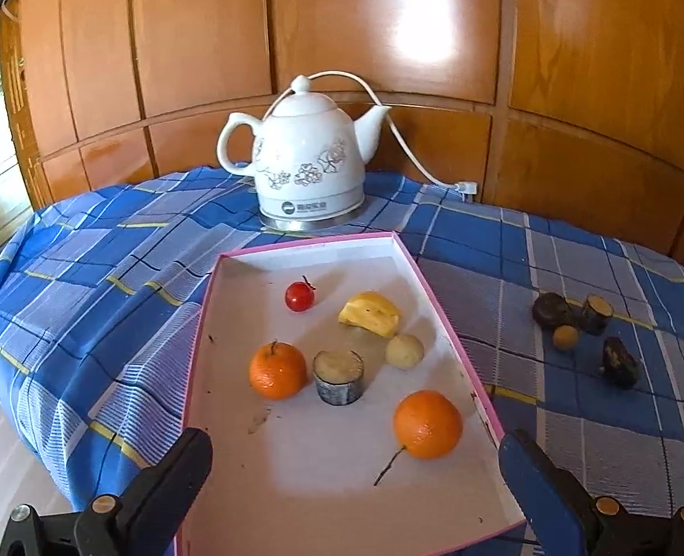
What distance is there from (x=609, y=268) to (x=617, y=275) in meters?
0.016

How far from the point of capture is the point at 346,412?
21.5 centimetres

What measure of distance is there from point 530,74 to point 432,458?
519 millimetres

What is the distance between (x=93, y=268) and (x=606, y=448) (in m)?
0.638

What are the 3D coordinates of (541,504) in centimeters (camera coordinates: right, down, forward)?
(5.2, 5.6, 6.3)

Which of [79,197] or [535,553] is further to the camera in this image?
[79,197]

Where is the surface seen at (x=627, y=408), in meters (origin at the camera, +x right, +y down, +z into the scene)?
(0.241, 0.099, 0.199)

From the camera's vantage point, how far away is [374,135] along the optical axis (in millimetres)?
419

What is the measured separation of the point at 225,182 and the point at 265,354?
1.669 ft

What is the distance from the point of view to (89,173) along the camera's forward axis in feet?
2.774

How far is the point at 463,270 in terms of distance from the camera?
351 mm

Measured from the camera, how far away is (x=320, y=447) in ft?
0.636

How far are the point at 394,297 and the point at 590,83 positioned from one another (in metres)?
0.453

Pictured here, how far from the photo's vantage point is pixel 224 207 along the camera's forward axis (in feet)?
1.638

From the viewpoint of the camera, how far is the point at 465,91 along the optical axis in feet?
1.470

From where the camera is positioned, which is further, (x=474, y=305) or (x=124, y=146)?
(x=124, y=146)

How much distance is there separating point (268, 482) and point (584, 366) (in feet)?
0.890

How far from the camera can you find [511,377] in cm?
23.5

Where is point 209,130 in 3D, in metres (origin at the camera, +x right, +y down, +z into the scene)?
(-0.277, -0.319, 0.646)

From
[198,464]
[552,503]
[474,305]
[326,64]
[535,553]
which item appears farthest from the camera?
[326,64]

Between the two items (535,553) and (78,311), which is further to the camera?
(78,311)

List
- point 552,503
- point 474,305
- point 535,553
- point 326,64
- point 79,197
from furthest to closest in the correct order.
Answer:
1. point 79,197
2. point 326,64
3. point 474,305
4. point 535,553
5. point 552,503

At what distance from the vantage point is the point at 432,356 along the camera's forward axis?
0.820 feet
